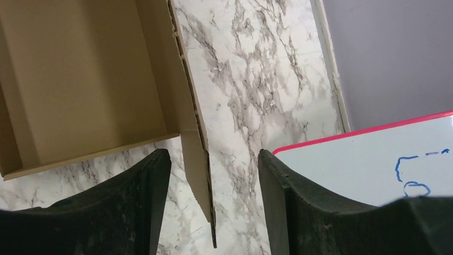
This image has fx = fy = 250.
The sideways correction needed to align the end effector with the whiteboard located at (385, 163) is 0.227 m to the right.
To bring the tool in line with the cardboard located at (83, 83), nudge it left.
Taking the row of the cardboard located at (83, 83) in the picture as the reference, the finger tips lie below it.
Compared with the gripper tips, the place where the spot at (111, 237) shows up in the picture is lower.
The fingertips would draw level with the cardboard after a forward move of 0.170 m.
